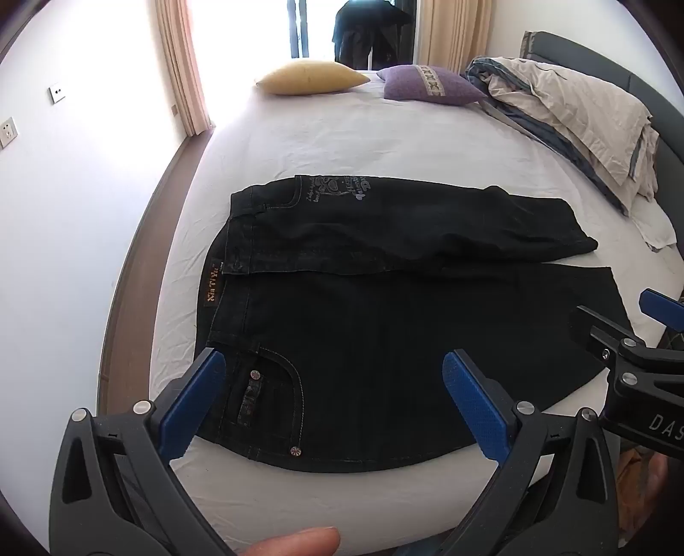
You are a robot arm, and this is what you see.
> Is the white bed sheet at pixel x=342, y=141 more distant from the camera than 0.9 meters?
no
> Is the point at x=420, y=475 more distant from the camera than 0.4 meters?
no
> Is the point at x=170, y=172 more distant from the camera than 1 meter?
yes
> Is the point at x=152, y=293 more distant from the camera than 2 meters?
no
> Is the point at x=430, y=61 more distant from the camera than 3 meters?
no
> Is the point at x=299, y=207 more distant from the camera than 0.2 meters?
yes
